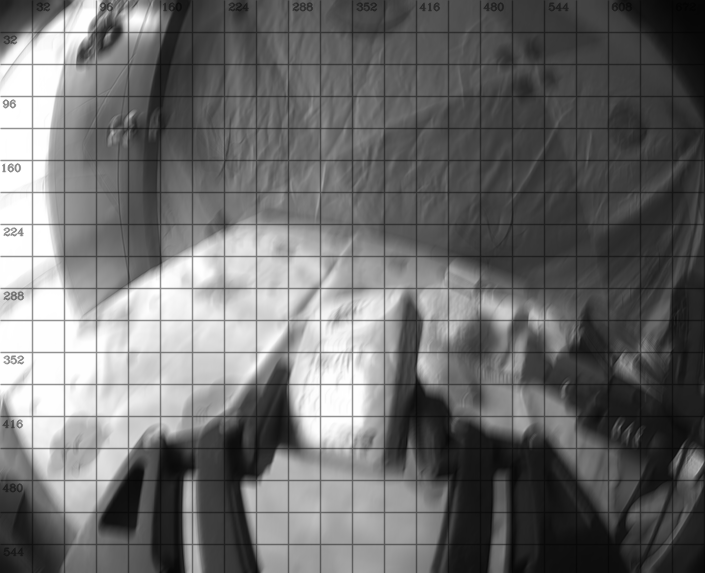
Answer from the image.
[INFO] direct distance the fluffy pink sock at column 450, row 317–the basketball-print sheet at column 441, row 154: 12.0 inches
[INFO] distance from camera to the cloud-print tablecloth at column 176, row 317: 9.1 inches
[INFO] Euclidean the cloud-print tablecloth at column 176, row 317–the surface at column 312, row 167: 13.8 inches
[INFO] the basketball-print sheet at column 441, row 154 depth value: 15.0 inches
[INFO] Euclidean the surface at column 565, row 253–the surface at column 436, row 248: 11.6 inches
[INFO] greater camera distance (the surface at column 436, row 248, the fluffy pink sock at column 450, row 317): The surface at column 436, row 248
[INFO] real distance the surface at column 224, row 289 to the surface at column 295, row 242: 7.2 inches
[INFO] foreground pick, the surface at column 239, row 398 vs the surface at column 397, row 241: The surface at column 239, row 398
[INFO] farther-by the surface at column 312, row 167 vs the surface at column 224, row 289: 6.1 inches
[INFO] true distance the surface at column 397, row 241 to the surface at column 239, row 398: 16.4 inches
